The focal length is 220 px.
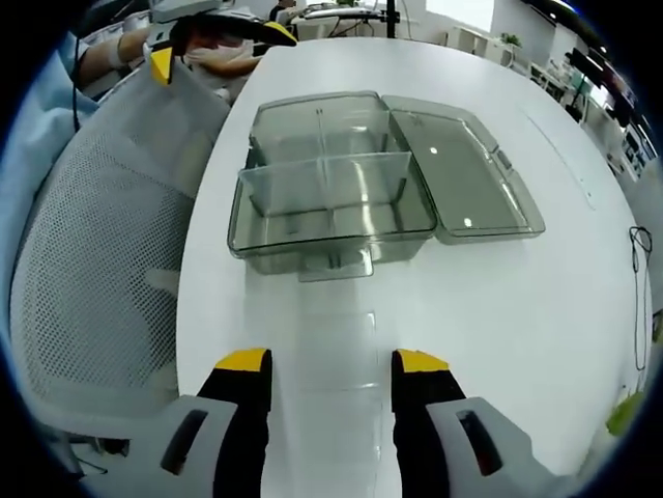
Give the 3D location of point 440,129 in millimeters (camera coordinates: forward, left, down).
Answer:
(170, -106, -122)

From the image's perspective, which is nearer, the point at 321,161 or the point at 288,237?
the point at 321,161

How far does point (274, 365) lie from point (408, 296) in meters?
0.101

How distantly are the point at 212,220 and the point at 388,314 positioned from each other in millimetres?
168

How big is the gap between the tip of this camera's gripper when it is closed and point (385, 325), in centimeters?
3.6

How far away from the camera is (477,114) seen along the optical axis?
229 millimetres

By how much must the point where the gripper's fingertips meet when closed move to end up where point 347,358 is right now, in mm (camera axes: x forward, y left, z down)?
(2, -6, 4)

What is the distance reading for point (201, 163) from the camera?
0.243 m

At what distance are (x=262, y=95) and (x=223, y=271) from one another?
295 millimetres

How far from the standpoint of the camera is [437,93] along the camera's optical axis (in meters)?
0.251

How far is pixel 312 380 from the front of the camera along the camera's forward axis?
12.3 centimetres

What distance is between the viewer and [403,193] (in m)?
0.148

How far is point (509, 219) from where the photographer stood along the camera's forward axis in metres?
0.128

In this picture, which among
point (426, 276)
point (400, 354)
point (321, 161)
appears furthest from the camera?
point (426, 276)

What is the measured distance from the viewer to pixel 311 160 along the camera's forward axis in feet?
0.403

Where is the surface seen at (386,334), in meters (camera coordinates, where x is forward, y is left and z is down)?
(0.131, -0.035, 0.051)

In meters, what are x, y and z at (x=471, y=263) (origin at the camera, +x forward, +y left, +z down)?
(0.145, -0.108, 0.007)

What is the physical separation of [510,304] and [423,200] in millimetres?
112

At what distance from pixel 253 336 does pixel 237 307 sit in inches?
0.97

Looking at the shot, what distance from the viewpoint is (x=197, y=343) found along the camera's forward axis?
0.135m

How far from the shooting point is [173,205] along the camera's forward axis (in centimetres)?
21.3

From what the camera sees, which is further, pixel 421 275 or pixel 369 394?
pixel 421 275

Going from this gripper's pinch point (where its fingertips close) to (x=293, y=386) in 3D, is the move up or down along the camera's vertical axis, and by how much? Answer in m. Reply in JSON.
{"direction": "down", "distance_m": 0.023}

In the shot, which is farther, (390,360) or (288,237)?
(288,237)

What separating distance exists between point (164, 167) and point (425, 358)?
321mm

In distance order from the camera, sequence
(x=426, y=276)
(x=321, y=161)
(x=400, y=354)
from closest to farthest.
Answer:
(x=400, y=354) < (x=321, y=161) < (x=426, y=276)

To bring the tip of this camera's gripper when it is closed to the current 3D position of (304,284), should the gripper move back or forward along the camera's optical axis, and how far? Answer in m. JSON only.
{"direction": "forward", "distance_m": 0.024}
